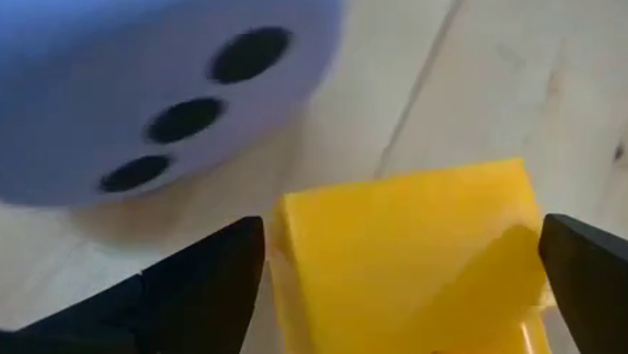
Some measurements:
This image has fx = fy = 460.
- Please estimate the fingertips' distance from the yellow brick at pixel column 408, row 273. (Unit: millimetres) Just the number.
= 13
